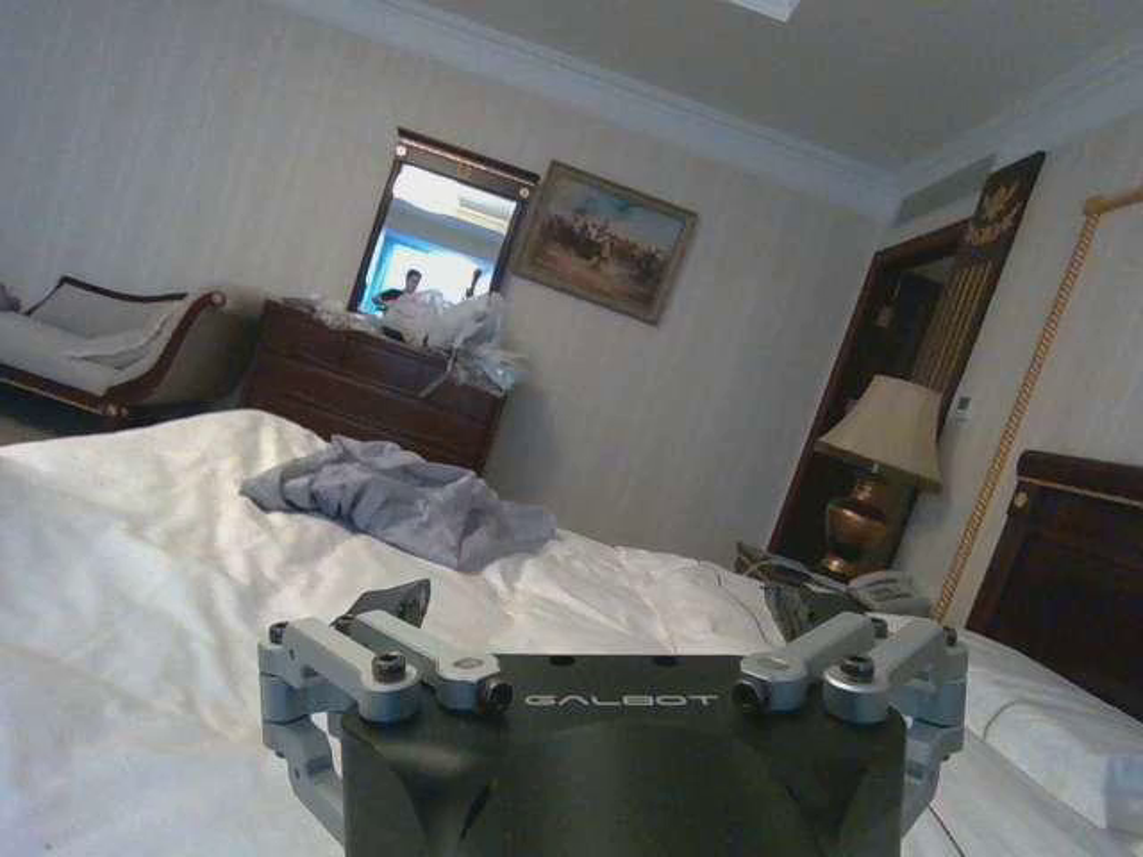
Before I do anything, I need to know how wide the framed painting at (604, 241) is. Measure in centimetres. 81.0 cm, roughly.
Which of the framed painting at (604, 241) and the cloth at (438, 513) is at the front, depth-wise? Going with the cloth.
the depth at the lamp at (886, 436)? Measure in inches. I'd estimate 91.6 in.
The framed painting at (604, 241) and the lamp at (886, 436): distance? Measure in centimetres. I get 187.6 cm.
